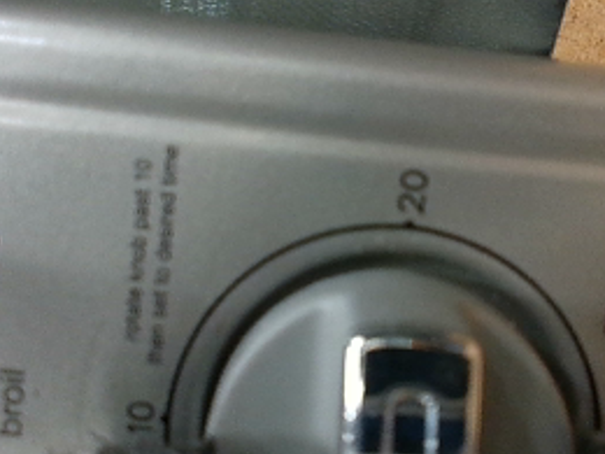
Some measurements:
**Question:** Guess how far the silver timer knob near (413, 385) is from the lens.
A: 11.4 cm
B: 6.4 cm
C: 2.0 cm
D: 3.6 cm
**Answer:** B

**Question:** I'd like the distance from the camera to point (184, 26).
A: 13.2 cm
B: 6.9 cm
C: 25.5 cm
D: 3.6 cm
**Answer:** B

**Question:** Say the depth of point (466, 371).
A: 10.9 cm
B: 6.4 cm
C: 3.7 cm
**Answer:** B

